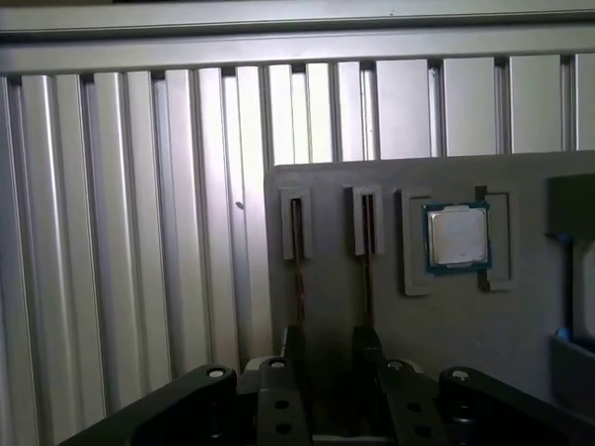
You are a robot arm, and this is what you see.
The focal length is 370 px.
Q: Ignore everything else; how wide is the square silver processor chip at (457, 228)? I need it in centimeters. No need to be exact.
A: 3cm
